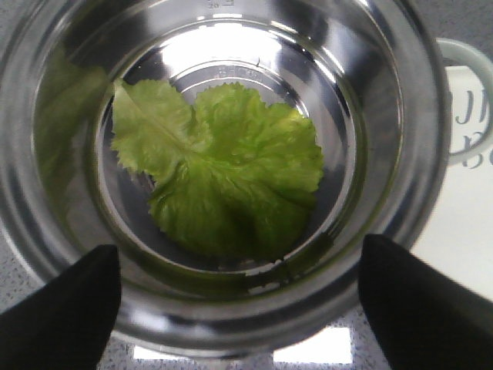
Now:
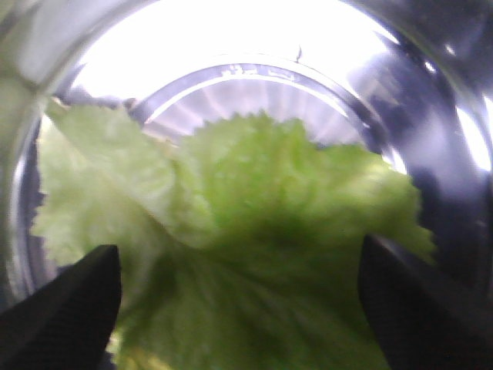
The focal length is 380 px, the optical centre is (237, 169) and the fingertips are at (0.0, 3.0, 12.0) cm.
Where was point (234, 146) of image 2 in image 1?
[223, 98]
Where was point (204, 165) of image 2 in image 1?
[208, 105]
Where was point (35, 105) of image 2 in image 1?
[113, 84]
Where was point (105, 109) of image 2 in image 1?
[157, 81]
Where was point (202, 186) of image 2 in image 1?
[207, 116]
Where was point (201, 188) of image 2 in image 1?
[206, 117]
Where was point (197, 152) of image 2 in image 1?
[205, 99]
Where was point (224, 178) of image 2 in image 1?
[218, 113]
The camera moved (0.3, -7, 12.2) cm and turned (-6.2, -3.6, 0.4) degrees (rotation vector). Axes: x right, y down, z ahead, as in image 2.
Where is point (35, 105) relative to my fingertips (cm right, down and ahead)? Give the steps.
In image 1: (113, 84)
Lens distortion: small
With the camera's turn undone = (113, 84) rotated by (6.2, 3.6, -0.4) degrees = (135, 42)
Shift in x = 135 - 35 = 100 px
Pixels from centre = 135 - 237 = -102 px
Depth = (focal length * move right - pixels from centre * move ahead) / shift = (380 * 0.3 - (-102) * 12.2) / 100 = (114 - (-1244.4)) / 100 = 1358.4 / 100 = 13.6 cm
Right of the camera = (x - centre x) * depth / focal length = (35 - 237) * 13.6 / 380 = -7.2 cm
Down from the camera = (y - centre y) * depth / focal length = (105 - 169) * 13.6 / 380 = -2.3 cm
Offset = (right, down, depth) - fingertips = (-7.2, -2.3, 13.6) - (0.0, 3.0, 12.0) = (-7.2, -5.3, 1.6) cm
Would the fingertips close on that exact spot? no
